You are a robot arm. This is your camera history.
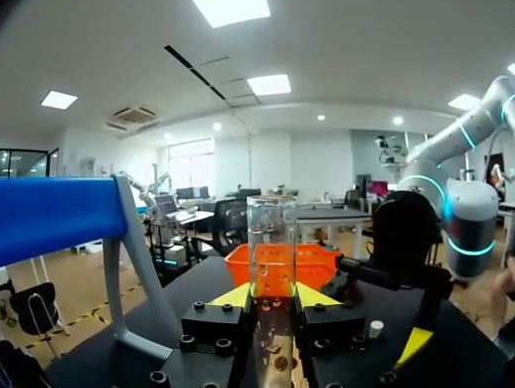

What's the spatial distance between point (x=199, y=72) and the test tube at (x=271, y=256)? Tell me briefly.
Roughly 306 centimeters.

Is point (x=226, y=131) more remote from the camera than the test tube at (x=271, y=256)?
Yes

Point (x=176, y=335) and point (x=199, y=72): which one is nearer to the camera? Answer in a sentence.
It's point (x=176, y=335).

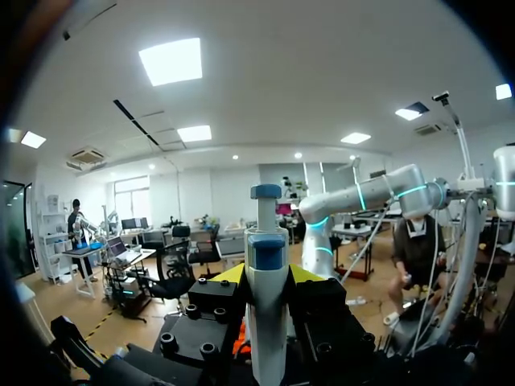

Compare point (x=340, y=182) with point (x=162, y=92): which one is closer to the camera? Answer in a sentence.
That's point (x=162, y=92).

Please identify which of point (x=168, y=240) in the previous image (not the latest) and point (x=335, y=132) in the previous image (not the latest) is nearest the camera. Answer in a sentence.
Point (x=168, y=240) in the previous image (not the latest) is closest.

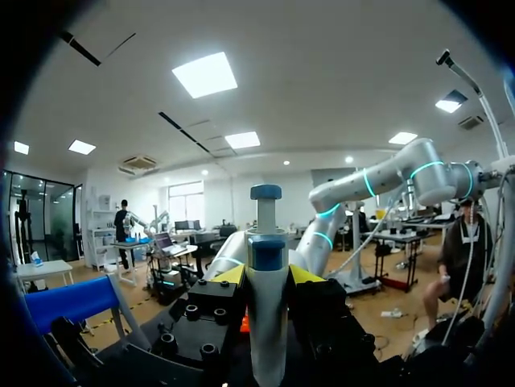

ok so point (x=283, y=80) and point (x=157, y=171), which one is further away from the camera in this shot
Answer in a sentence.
Point (x=157, y=171) is the farther one.

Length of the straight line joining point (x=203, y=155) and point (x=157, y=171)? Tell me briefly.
Estimated: 155 centimeters.

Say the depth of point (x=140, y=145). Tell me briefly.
252 centimeters.

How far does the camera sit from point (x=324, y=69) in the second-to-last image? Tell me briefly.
Roughly 145 centimeters.

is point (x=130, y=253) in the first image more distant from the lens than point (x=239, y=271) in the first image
No

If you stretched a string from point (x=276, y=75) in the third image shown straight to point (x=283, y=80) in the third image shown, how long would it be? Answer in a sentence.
I'd say 13 centimeters.

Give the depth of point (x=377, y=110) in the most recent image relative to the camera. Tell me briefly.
209 centimeters from the camera.

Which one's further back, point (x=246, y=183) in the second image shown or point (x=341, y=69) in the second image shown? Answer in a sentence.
Point (x=246, y=183) in the second image shown sits farther back.

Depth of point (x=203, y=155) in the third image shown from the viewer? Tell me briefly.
Estimated at 377 centimeters.

